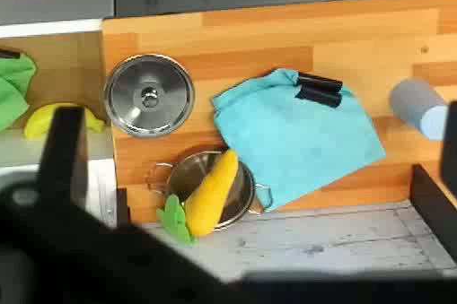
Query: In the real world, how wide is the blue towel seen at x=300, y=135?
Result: About 144mm across.
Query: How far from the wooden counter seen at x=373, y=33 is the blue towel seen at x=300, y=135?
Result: Best guess: 137mm.
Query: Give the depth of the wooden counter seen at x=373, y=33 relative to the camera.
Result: The wooden counter seen at x=373, y=33 sits about 720mm away.
